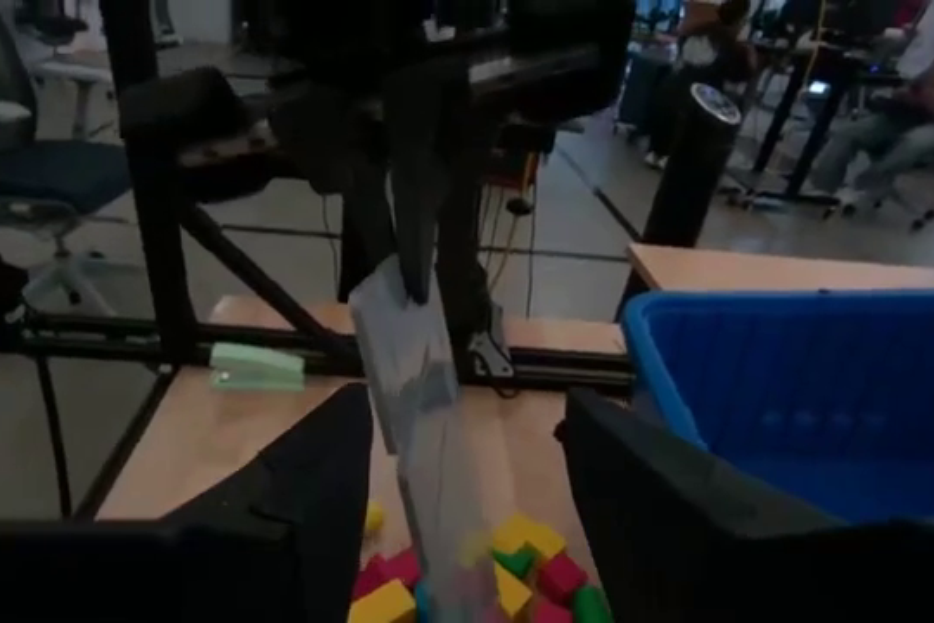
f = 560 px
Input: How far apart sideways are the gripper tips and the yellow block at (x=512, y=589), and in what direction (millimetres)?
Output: 78 to the right
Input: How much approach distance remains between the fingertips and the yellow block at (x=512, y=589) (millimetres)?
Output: 267
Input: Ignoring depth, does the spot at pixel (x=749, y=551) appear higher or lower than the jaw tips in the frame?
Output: lower
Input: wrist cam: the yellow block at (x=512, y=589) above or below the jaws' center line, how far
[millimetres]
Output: 331 down
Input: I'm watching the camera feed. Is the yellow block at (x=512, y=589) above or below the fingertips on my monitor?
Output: below
